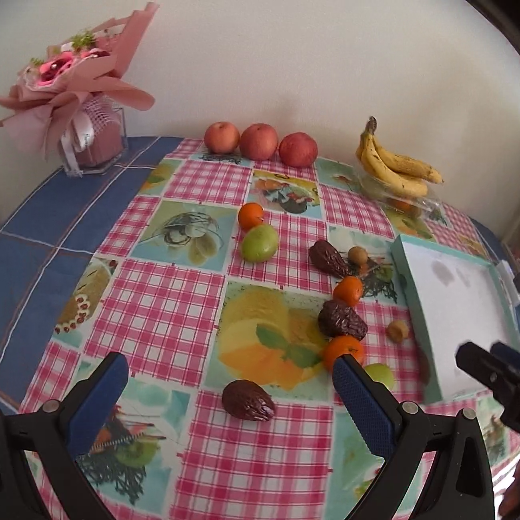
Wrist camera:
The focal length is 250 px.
<question>If a hook dragged the small brown fruit seen at (398, 329) horizontally until it reached the nearer side edge of the picture, would it move left or right?</question>
<answer>right</answer>
<question>From the camera's view, would pushing the green fruit seen at (260, 243) on its left side make it slide toward the small brown fruit seen at (398, 329)?</question>
<answer>yes</answer>
